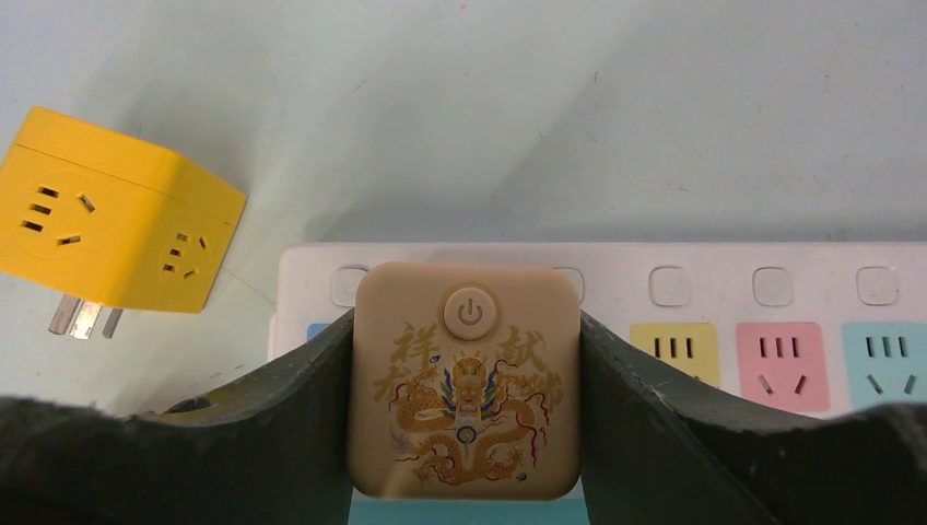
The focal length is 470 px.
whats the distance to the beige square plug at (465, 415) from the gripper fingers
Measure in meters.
About 0.044 m.

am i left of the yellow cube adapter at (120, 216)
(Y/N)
N.

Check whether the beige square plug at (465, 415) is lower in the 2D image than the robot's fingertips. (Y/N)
Y.

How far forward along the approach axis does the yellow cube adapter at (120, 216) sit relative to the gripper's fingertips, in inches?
About 1.3 in.

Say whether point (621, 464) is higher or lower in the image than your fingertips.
Lower.

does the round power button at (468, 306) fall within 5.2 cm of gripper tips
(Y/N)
Y.

